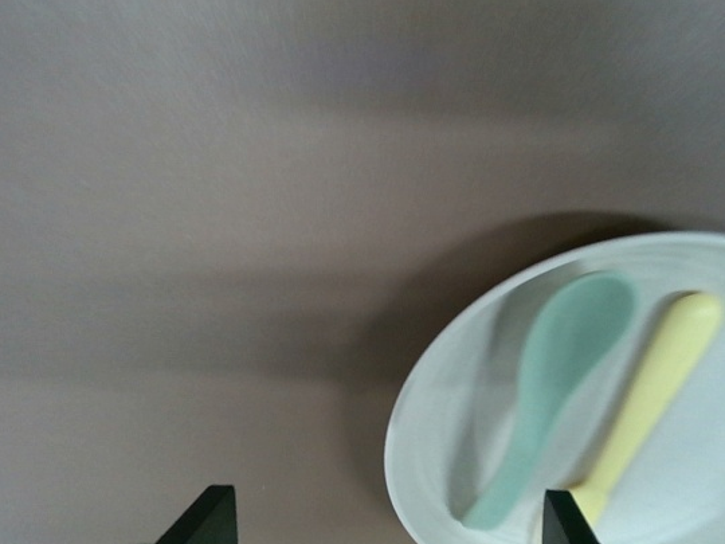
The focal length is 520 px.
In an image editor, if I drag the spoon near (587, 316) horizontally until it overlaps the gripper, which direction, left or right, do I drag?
left
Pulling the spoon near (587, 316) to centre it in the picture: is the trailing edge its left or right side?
right
